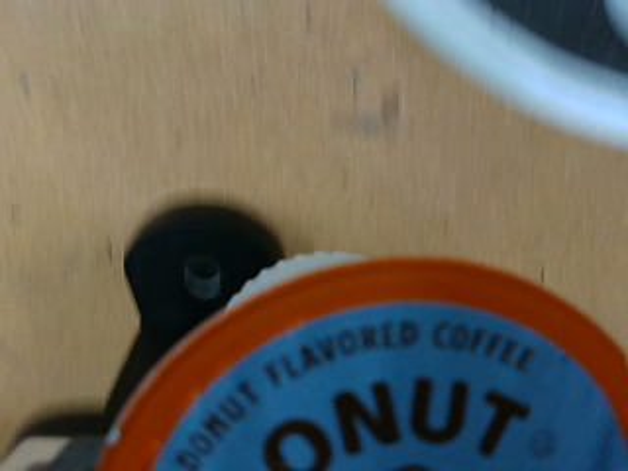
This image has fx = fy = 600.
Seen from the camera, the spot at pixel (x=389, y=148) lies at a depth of 16 inches.
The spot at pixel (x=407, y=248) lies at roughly 18 inches from the camera.
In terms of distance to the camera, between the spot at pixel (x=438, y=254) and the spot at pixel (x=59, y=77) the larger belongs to the spot at pixel (x=438, y=254).
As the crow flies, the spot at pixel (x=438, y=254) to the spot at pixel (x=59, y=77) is 12 inches.
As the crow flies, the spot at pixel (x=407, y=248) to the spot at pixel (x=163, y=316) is 8 inches.
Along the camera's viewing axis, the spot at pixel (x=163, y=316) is 19 inches out.
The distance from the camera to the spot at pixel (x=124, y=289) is 20 inches.
